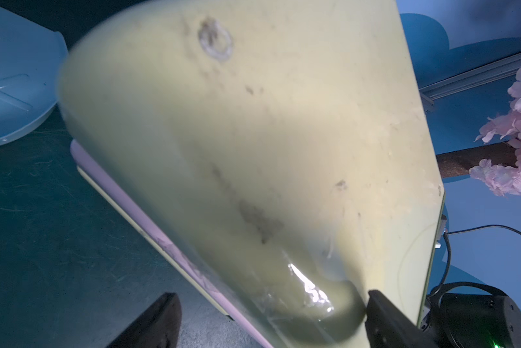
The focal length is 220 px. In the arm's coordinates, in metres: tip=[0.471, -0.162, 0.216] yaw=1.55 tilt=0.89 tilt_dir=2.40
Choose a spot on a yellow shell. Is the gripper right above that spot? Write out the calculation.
Yellow shell: at (252, 127)
Spot straight below the gripper: (275, 283)
Gap right in the image ≈ -0.033 m
Gap up in the image ≈ 0.052 m
Image right, in the arm's axes = (cos(yaw), sin(yaw)) = (cos(1.55), sin(1.55)) = (0.021, 1.000)
Image up, in the arm's axes = (-sin(yaw), cos(yaw)) = (-1.000, 0.021)
Move = gap right × image right + gap up × image up = -0.033 × (0.021, 1.000) + 0.052 × (-1.000, 0.021) = (-0.053, -0.032) m
Goal = tip + move = (0.471, -0.162) + (-0.053, -0.032) = (0.418, -0.194) m
Distance to move = √((-0.053)² + (-0.032)²) = 0.062 m
Lined up (within 0.02 m)? 0.062 ≥ 0.02, so no
